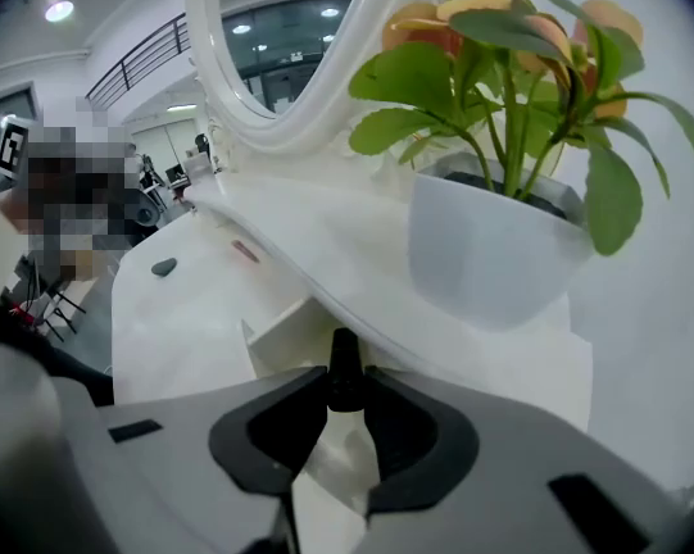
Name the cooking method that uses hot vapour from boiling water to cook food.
Steaming

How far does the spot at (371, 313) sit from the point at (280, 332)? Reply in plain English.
About 7.1 centimetres.

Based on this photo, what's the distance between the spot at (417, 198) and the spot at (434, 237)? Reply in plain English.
~1.7 centimetres

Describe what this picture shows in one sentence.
A gripper holds a small black object over a white table with a mirror and a potted plant, with a bright indoor space in the background.

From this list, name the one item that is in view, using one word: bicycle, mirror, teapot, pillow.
Mirror

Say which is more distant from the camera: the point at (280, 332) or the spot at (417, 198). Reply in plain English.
The point at (280, 332) is farther.

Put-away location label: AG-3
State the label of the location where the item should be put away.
The item should go to the location labelled AG-3.

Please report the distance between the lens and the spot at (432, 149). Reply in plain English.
12.4 centimetres or so.

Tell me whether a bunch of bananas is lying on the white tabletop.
No, there isn't one.

